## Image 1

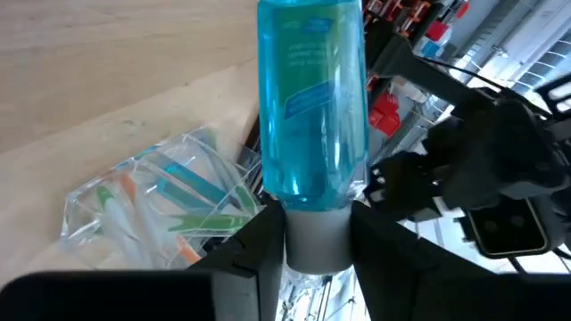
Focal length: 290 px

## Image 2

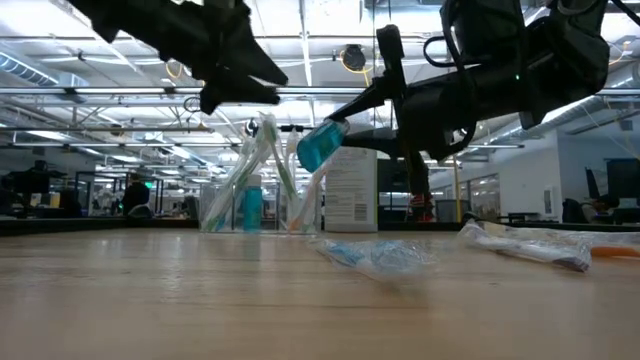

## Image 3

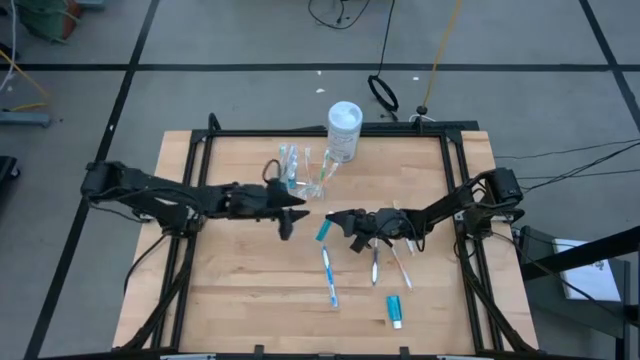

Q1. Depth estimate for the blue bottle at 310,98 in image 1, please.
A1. In camera coordinates, the blue bottle at 310,98 in image 1 has a depth of 8.2 cm.

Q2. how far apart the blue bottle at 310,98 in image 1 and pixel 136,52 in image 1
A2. The blue bottle at 310,98 in image 1 and pixel 136,52 in image 1 sit about 13.5 cm from each other.

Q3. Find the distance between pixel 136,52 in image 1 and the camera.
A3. From where the picture was taken, pixel 136,52 in image 1 is about 16.7 cm away.

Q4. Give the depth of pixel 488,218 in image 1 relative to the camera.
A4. From where the picture was taken, pixel 488,218 in image 1 is about 22.5 cm away.

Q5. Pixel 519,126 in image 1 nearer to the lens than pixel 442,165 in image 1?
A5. yes

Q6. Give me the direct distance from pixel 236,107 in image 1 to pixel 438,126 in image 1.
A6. The distance of pixel 236,107 in image 1 from pixel 438,126 in image 1 is about 27.5 cm.

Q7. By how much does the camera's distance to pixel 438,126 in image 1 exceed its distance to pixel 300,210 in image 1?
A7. The depth of pixel 438,126 in image 1 exceeds that of pixel 300,210 in image 1 by 14.0 cm.

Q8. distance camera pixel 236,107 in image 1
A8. Pixel 236,107 in image 1 is at a depth of 41.7 cm.

